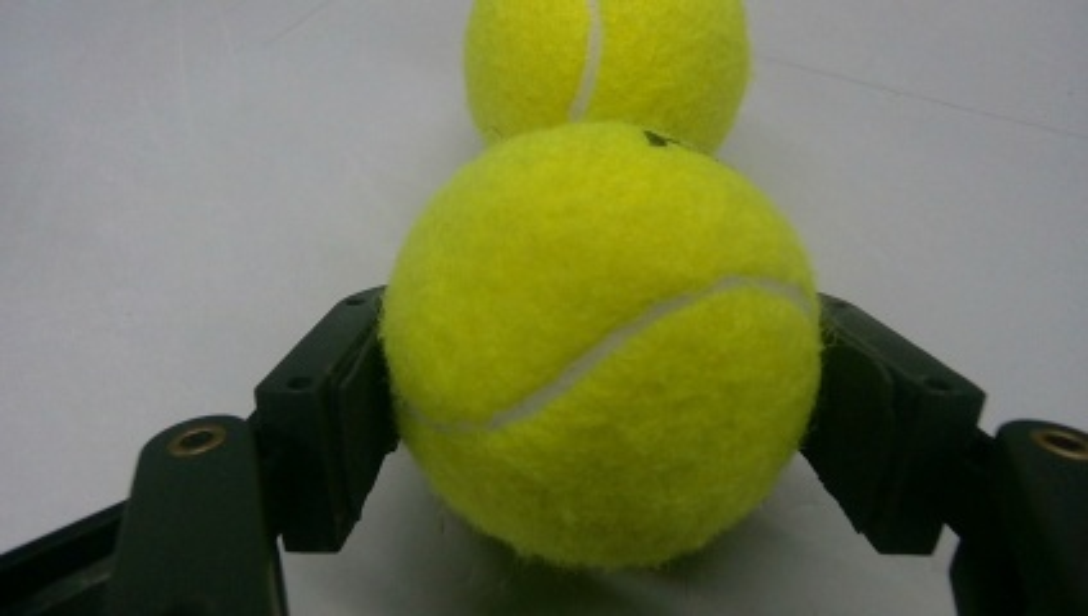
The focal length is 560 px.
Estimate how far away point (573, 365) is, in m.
0.05
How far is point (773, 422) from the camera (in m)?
0.06
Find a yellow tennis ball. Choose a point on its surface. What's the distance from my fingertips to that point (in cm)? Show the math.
Where the fingertips would meet: pixel (586, 350), depth ≈ 11.2 cm
Yellow tennis ball: pixel (601, 332), depth ≈ 5.3 cm
Ahead = object depth - fingertip depth = 5.3 - 11.2 = -5.9 cm
Right of the fingertips ≈ -0.3 cm
Down from the fingertips ≈ -0.6 cm
Total distance = sqrt(ahead^2 + right^2 + down^2) = sqrt((-5.9)^2 + (-0.3)^2 + (-0.6)^2) = 5.9 cm
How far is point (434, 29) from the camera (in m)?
0.21
